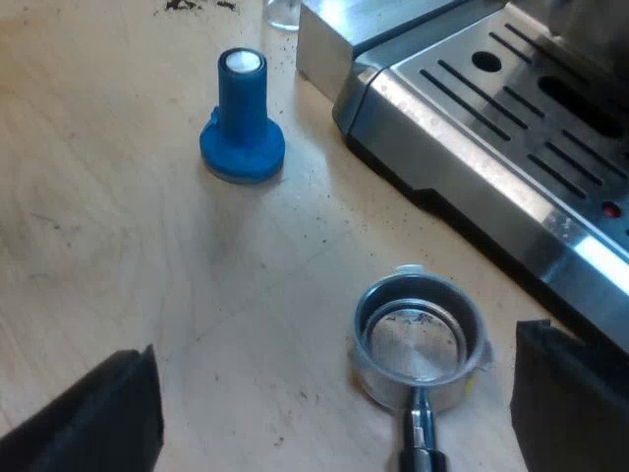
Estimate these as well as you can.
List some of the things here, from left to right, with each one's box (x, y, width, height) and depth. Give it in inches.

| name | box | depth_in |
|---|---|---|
| blue tamper | [200, 48, 85, 135] | 13.6 |
| silver espresso machine | [297, 0, 332, 354] | 13.0 |

